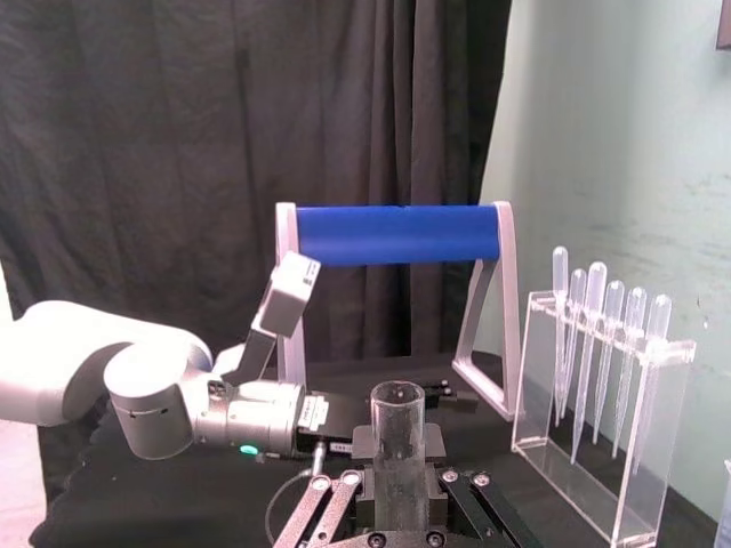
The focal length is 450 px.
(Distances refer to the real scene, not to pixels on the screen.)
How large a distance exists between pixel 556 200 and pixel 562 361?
645mm

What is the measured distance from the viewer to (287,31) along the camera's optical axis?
101.4 cm

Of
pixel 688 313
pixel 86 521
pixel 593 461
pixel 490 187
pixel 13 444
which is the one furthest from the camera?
pixel 13 444

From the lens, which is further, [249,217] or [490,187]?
[490,187]

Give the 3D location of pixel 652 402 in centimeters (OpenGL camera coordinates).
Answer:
(21.9, -9.4, -34.5)

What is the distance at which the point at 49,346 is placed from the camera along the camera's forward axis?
34.1 centimetres

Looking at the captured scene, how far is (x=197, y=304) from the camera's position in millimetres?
1147

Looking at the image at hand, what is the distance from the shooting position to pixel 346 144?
1.035 m

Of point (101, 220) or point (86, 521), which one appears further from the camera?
point (101, 220)

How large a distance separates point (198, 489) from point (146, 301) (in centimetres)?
81.0

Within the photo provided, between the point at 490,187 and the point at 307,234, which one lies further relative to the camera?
the point at 490,187

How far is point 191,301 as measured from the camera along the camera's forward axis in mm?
1145

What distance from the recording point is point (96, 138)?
1038 mm

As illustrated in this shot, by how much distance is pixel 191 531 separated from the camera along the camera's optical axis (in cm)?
39.2

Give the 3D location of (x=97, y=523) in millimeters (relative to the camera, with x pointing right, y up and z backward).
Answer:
(-245, -218, -400)

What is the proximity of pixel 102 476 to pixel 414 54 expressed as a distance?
804 mm

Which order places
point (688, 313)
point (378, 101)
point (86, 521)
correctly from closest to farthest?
point (86, 521), point (688, 313), point (378, 101)

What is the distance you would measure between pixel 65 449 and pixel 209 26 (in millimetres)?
1296

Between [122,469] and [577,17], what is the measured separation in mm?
1101

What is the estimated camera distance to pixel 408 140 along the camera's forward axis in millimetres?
913

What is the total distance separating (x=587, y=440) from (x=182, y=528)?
0.439m

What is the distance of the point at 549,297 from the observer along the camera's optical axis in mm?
460

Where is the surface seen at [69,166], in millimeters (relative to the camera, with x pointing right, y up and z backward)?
(-709, 271, -1049)
